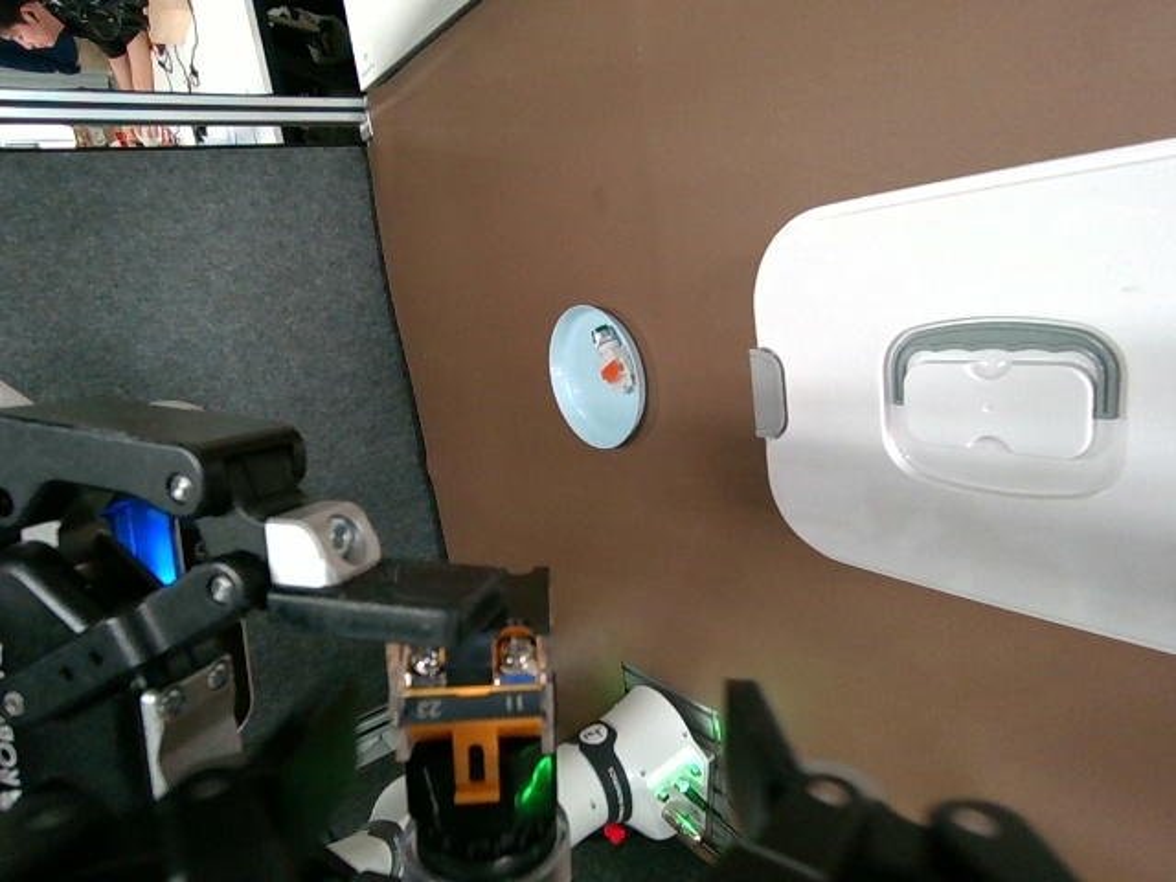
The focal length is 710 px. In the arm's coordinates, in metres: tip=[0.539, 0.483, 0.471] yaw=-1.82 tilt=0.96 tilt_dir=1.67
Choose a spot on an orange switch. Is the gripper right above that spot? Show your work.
Orange switch: at (473, 708)
Where the gripper would land: (1095, 406)
Gap right in the picture: about -0.025 m
Gap up in the picture: about -0.016 m
Picture right, in the arm's axes = (cos(yaw), sin(yaw)) = (cos(-1.82), sin(-1.82)) = (-0.247, -0.969)
Picture up, in the arm's axes = (-sin(yaw), cos(yaw)) = (0.969, -0.247)
Move = gap right * picture right + gap up * picture up = -0.025 * (-0.247, -0.969) + (-0.016) * (0.969, -0.247) = (-0.009, 0.028) m
Goal = tip + move = (0.539, 0.483) + (-0.009, 0.028) = (0.530, 0.511) m
Distance to move = sqrt((-0.009)^2 + 0.028^2) = 0.029 m
Lined up (within 0.02 m)? 0.029 >= 0.02, so no
